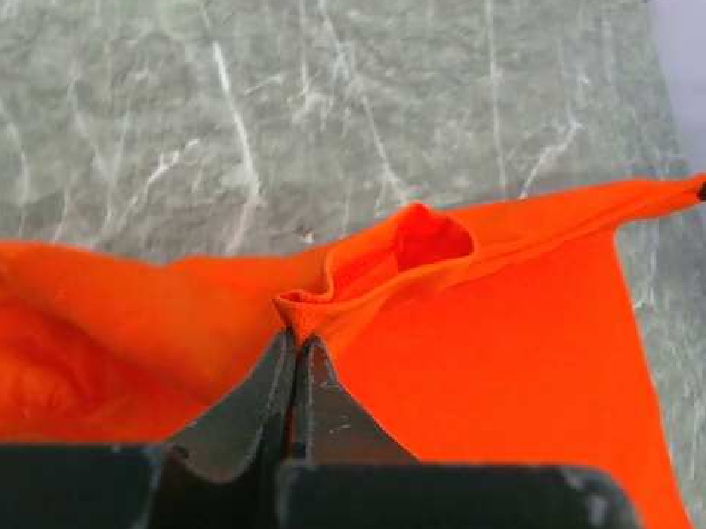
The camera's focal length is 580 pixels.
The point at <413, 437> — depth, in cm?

37 centimetres or so.

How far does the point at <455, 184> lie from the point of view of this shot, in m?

About 0.45 metres from the camera.

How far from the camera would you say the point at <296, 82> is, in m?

It's 0.38 metres away.

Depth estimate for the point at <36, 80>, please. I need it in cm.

Estimated at 28 centimetres.

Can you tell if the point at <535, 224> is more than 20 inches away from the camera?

no

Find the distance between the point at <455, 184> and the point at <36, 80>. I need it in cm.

Roughly 29 centimetres.

